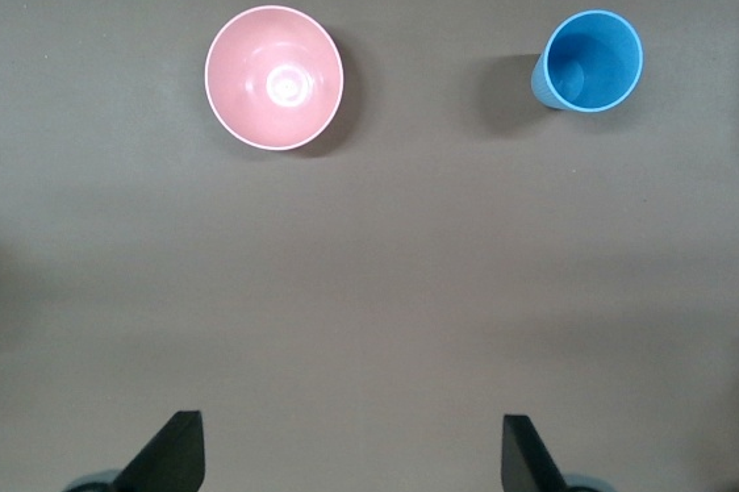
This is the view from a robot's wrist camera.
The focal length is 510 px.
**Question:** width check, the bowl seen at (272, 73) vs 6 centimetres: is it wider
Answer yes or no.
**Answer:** Yes.

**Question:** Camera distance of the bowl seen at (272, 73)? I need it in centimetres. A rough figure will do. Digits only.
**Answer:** 53

